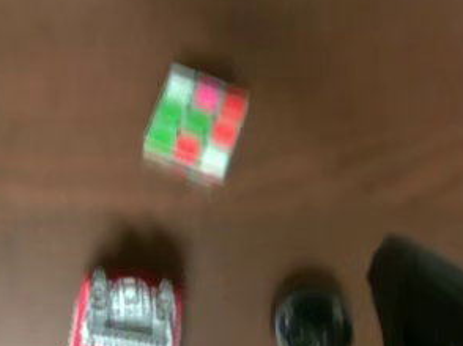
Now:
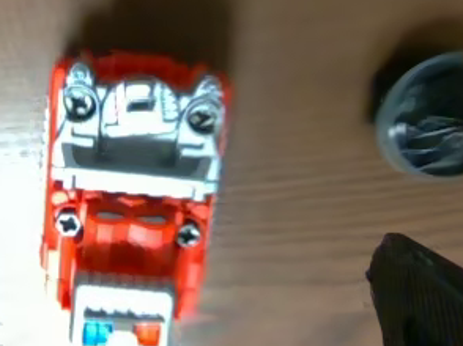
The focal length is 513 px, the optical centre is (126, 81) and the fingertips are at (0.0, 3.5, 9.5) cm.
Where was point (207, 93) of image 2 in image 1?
[166, 295]
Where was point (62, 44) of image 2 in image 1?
[86, 270]
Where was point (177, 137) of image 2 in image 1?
[150, 321]
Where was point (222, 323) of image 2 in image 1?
out of view
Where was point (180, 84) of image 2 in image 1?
[152, 290]
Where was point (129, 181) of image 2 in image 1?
out of view
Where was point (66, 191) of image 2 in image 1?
out of view
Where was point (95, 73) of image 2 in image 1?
[107, 281]
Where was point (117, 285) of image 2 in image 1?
out of view
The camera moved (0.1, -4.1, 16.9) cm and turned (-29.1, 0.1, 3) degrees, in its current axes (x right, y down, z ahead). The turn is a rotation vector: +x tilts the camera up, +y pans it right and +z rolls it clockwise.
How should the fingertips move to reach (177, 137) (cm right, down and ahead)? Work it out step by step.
Same point in image 1: (150, 321)
Lens distortion: small
Without the rotation = (150, 321) rotated by (29.1, -0.1, -3) degrees = (152, 44)
Parallax in y = 44 - 137 = -93 px
Pixels from centre = 44 - 81 = -37 px
Depth = (focal length × move down - pixels from centre × move ahead) / parallax = (513 × (-4.1) - (-37) × 16.9) / (-93) = (-2103.3 - (-625.3)) / (-93) = -1478 / (-93) = 15.9 cm
Right of the camera = (x - centre x) × depth / focal length = (177 - 126) × 15.9 / 513 = 1.6 cm
Down from the camera = (y - centre y) × depth / focal length = (137 - 81) × 15.9 / 513 = 1.7 cm
From the fingertips = (right, down, depth) - fingertips = (1.6, 1.7, 15.9) - (0.0, 3.5, 9.5) = (1.6, -1.8, 6.4) cm
Would closing now pinch that exact spot? no
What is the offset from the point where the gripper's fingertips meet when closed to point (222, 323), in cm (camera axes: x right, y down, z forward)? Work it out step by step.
Same point in image 1: out of view, so can't triangulate
Depth by eye ≈ 24.5 cm
Right of the camera ≈ 4.7 cm
Down from the camera ≈ 11.7 cm
From the fingertips = (right, down, depth) - fingertips = (4.7, 11.7, 24.5) - (0.0, 3.5, 9.5) = (4.7, 8.2, 15.0) cm
Would closing now pinch that exact spot? no
